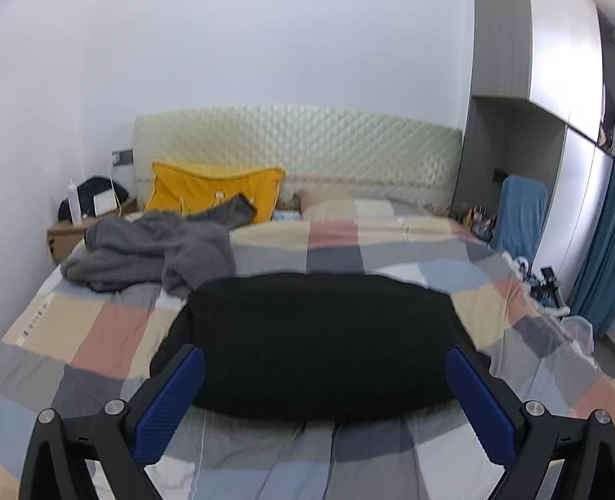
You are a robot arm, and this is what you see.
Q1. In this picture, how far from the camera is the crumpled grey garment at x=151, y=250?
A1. 0.772 meters

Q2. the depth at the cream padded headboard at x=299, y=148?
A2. 1.324 meters

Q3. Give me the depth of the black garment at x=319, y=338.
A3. 0.405 meters

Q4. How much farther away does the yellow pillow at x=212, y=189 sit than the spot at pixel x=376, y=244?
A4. 0.214 meters

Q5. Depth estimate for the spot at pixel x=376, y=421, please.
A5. 0.397 meters

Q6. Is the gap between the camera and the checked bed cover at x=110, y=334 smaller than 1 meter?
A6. yes

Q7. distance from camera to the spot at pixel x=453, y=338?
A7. 0.431 meters

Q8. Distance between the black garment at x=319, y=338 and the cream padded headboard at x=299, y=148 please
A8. 1.109 meters

